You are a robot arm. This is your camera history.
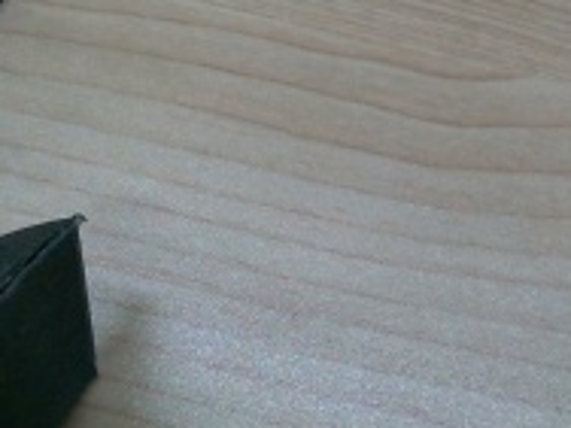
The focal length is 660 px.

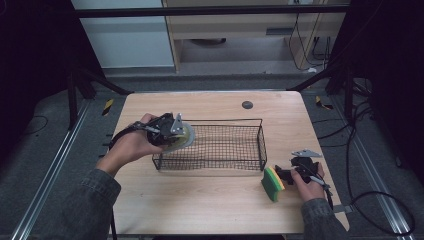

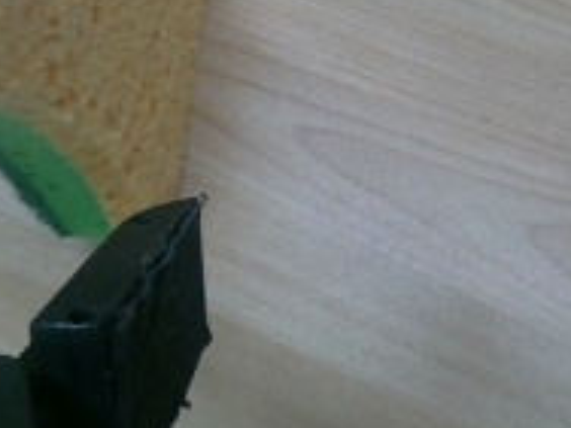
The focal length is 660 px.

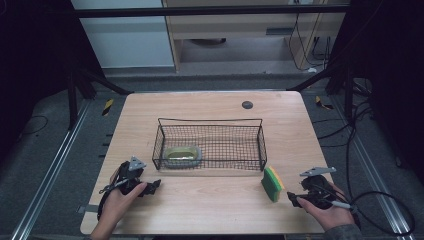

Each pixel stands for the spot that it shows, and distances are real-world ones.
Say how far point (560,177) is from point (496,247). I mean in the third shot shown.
It's about 2 cm.
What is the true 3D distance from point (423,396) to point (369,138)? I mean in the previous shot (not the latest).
I get 6 cm.
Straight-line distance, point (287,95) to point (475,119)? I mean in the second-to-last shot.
Best guess: 5 cm.
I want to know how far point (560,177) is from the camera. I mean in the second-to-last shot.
The camera is 15 cm from point (560,177).
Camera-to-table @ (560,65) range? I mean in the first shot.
11 cm from the camera.
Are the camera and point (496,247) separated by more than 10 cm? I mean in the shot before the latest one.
yes
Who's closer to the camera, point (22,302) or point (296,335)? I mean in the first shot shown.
point (22,302)
